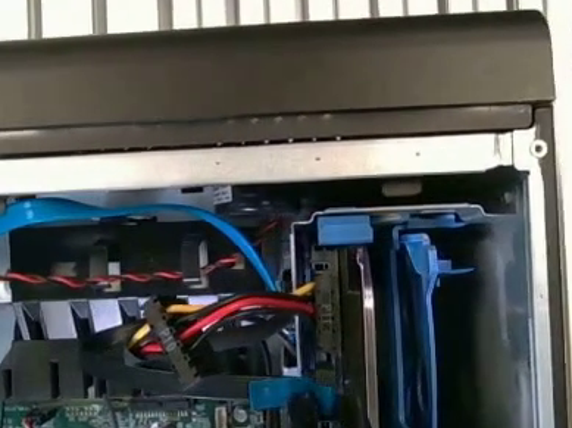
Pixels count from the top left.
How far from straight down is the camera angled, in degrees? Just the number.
5

